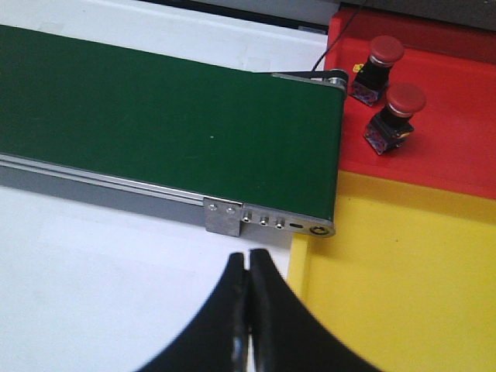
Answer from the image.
If the gripper pushed the red button @ (386, 48) sideways away from itself, which way would the red button @ (386, 48) slide, left or right, from the camera's view?
=> Right.
Swiping on a touchscreen showing this image from the metal bracket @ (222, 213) straight over to the red button @ (386, 48), would the swipe go right or left?
=> Right.
If you stood where the camera is, facing the same way, which way, left or right, would you turn your head to look straight at the yellow tray @ (401, 283)?
=> Right.
